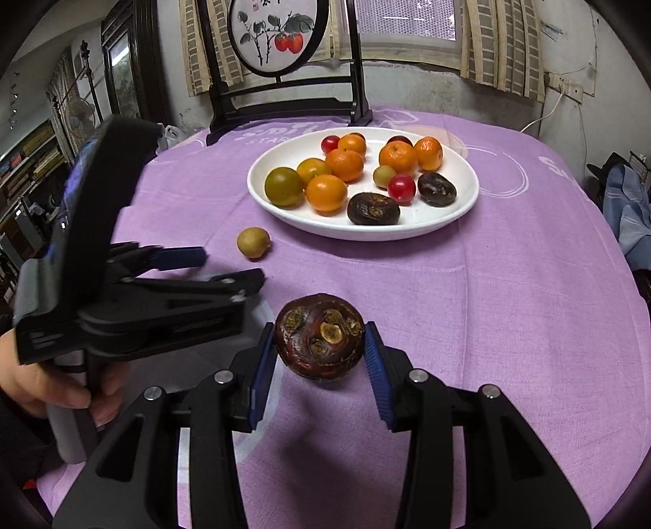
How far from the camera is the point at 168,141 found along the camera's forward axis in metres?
0.963

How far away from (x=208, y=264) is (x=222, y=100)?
501mm

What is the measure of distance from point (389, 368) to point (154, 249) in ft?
0.624

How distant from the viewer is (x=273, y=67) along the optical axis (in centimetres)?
39.2

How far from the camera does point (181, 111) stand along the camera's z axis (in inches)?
47.67

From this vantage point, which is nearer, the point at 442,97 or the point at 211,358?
the point at 211,358

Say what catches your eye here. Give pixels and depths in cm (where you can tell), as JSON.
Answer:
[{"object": "dark brown fruit", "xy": [320, 335], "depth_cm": 10.3}, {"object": "white oval plate", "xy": [459, 203]}, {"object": "small yellow-green fruit", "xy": [254, 243], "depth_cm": 19.9}, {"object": "round painted panel", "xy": [281, 32]}, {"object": "purple cloth", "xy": [508, 305], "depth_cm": 14.6}]

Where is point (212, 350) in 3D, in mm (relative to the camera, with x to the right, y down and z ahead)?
(-77, 59, 156)

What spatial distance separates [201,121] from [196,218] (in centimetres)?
141.1

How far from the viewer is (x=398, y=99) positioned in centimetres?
85.0

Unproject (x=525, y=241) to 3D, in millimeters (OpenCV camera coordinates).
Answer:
(196, -23, 182)

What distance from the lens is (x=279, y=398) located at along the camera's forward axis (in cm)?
13.1

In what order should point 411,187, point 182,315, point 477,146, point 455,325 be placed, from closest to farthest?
point 182,315, point 455,325, point 411,187, point 477,146

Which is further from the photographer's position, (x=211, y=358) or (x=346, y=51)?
(x=346, y=51)

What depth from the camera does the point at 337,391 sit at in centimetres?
13.1

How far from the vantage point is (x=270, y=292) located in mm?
185

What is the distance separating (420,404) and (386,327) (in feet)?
0.306

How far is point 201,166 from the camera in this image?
1.245 ft
